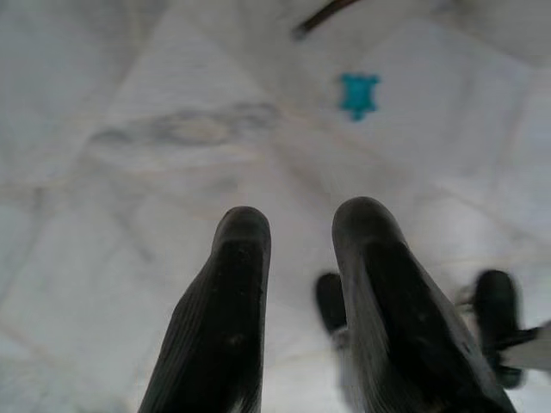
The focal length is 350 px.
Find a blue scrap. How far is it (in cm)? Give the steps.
Pixel: (358, 101)
Endpoints: (357, 121), (361, 74)
Size in pixels = √((361 − 357)² + (121 − 74)²) = 47 px
Physical size ≈ 9.1 cm
Depth = focal length × physical size / size in pixels = 350 × 9.1 / 47 = 67.8 cm
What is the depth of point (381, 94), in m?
0.665
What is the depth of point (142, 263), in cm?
67.5
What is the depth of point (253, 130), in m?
0.671
